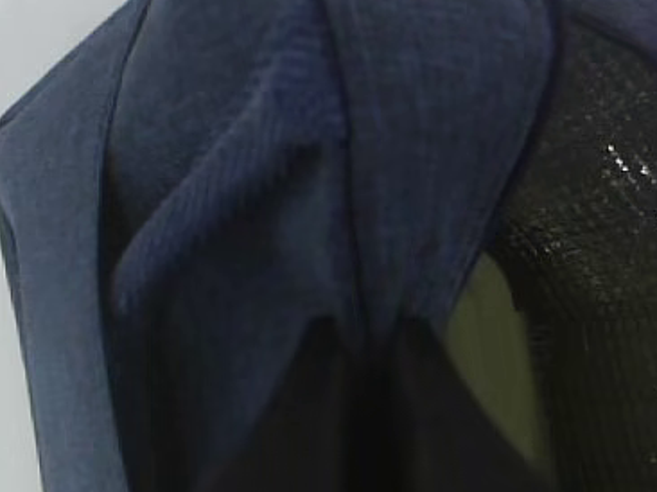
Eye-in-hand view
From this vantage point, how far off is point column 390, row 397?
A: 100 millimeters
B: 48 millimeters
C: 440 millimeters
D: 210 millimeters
A: 100 millimeters
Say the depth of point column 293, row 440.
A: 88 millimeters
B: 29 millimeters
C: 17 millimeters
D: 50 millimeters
A: 88 millimeters
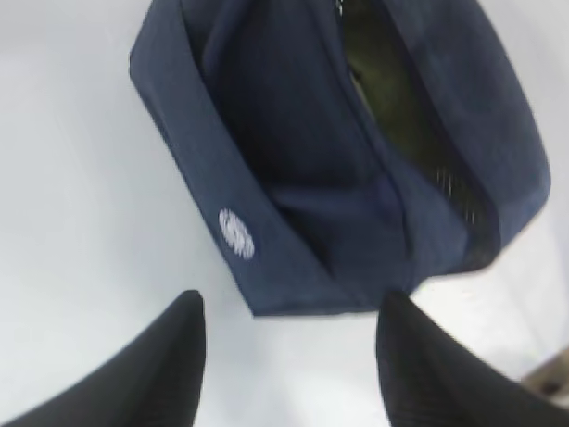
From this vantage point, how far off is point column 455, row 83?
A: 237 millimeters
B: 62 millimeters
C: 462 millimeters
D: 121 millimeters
A: 237 millimeters
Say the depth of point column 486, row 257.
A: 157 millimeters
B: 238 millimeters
B: 238 millimeters
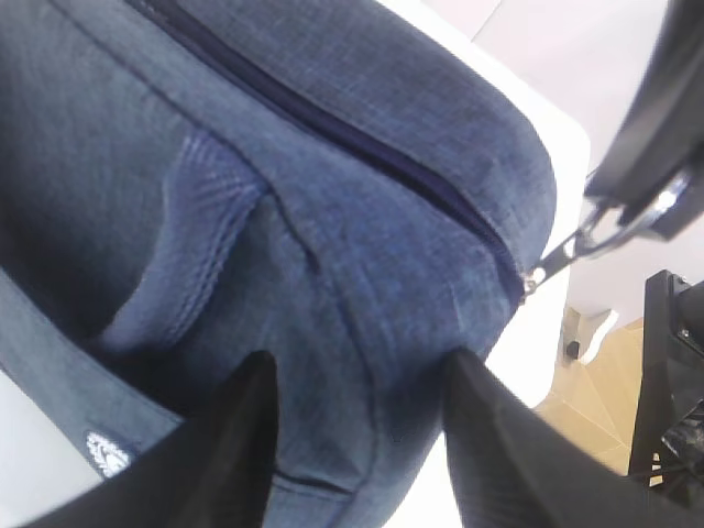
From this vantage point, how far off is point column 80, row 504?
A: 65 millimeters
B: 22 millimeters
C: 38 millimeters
A: 65 millimeters
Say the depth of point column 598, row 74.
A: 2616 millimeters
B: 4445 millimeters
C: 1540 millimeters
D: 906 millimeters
D: 906 millimeters
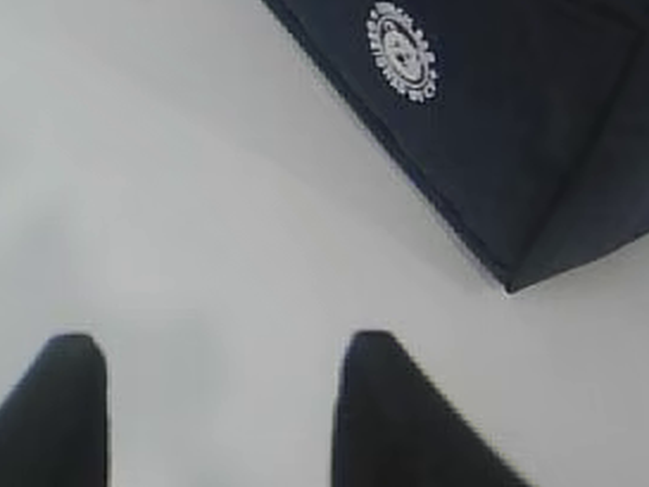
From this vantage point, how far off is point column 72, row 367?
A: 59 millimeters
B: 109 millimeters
B: 109 millimeters
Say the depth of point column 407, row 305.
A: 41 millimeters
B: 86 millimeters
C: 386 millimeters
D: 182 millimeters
C: 386 millimeters
